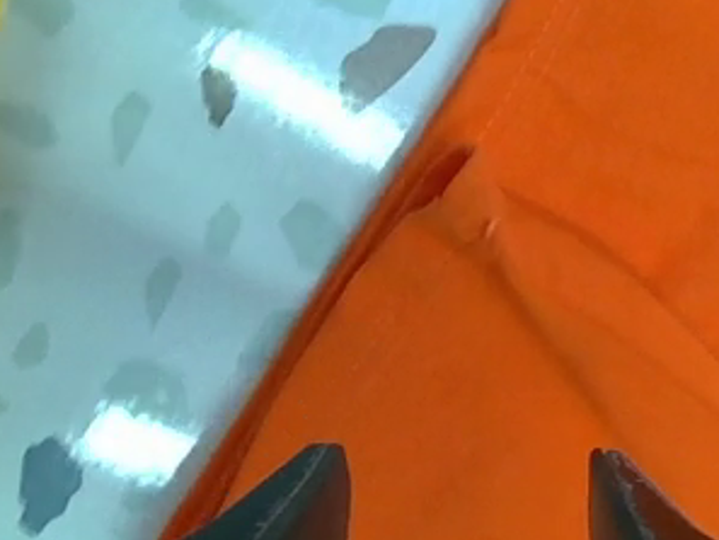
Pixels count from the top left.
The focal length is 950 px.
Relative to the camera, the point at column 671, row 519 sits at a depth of 10.5 cm.
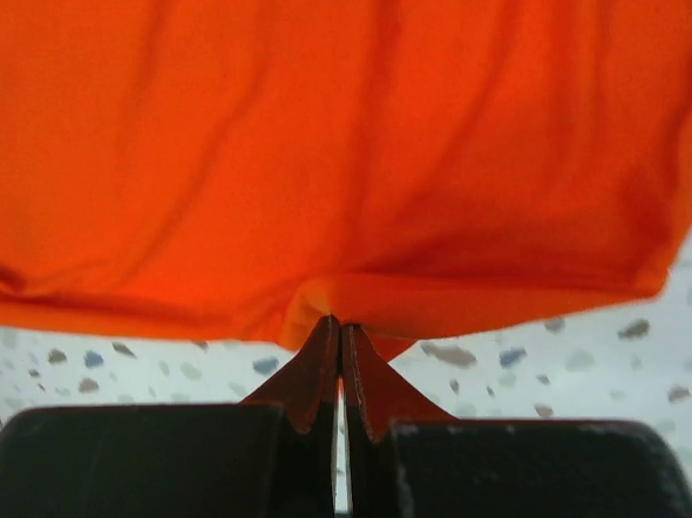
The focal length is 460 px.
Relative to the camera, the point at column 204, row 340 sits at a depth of 28.6 cm.
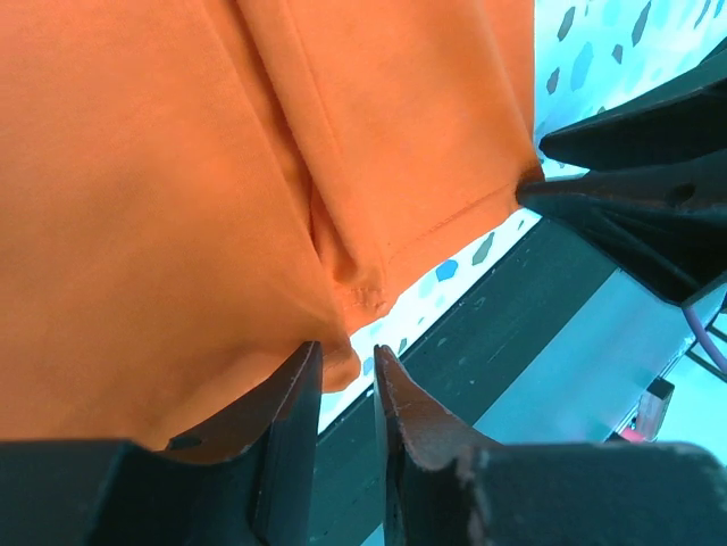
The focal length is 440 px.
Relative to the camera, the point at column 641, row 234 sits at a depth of 17.1 cm.
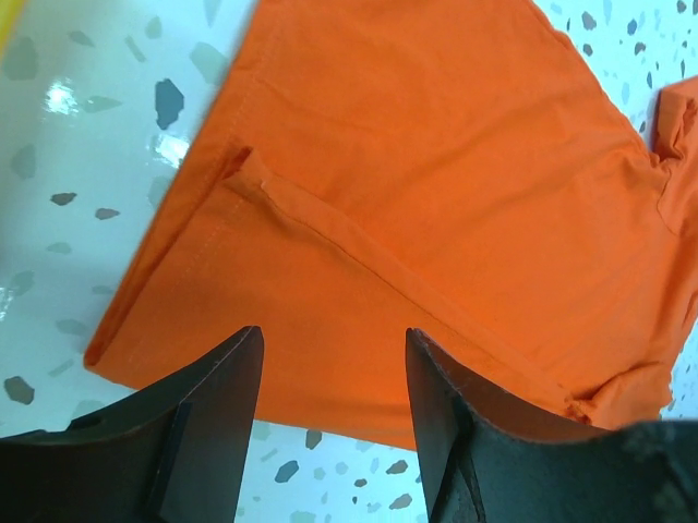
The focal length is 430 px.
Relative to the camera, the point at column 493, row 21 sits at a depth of 28.0 cm.
